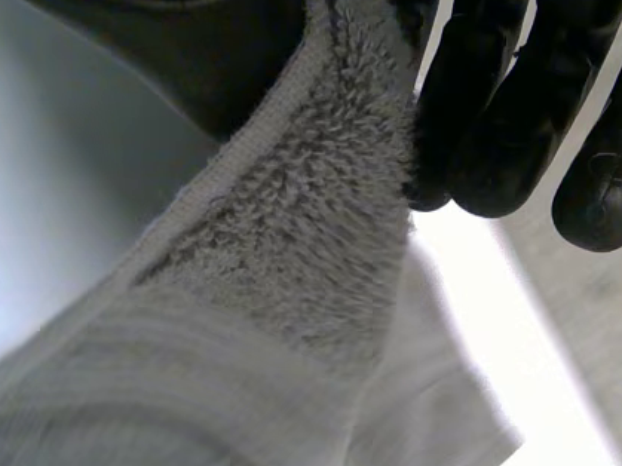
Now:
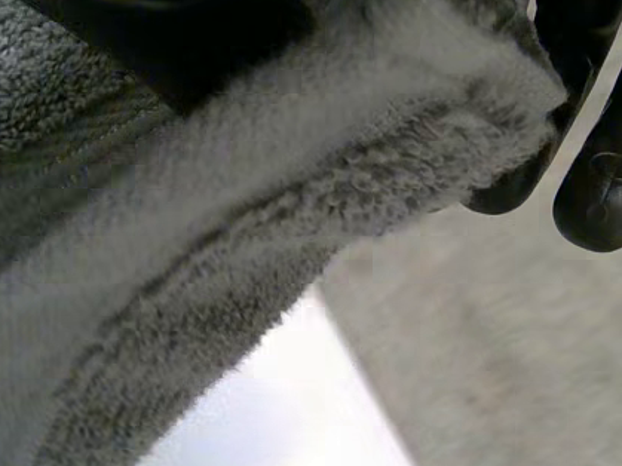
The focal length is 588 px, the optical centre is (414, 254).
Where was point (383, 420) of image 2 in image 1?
out of view
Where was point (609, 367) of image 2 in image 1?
out of view
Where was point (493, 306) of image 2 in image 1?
out of view
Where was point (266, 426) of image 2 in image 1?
[511, 459]
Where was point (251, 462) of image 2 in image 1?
out of view
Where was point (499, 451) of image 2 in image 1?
out of view
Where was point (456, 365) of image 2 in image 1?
out of view
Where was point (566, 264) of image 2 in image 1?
out of view
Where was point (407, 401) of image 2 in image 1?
out of view
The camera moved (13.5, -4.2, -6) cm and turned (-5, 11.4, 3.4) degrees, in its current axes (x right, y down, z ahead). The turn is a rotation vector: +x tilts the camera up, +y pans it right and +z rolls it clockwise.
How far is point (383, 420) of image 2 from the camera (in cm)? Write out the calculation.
Same point in image 1: out of view, so can't triangulate
Depth ≈ 70.1 cm
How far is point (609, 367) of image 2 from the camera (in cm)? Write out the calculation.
Same point in image 1: out of view, so can't triangulate
Depth ≈ 61.7 cm
